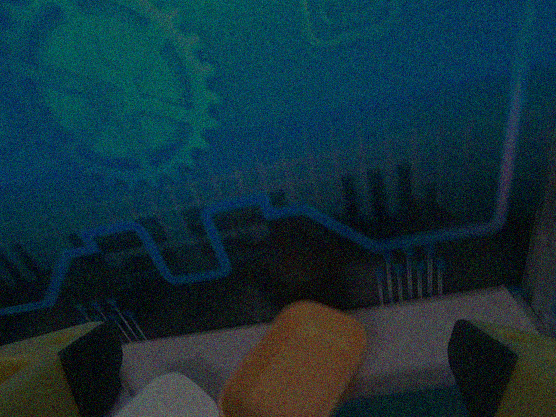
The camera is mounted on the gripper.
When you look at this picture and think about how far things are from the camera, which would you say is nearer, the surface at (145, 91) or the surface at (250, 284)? the surface at (145, 91)
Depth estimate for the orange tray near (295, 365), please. 0.592 m
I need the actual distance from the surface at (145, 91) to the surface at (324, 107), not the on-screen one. 0.240 m
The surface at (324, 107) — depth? 0.458 m
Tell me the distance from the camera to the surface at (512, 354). 0.069 m
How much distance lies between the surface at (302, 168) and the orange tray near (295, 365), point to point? 0.342 m
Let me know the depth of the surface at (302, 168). 0.510 m
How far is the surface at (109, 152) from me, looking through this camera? 0.500 m
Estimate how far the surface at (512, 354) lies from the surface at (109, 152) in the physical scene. 0.537 m
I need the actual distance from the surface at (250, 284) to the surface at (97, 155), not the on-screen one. 0.336 m
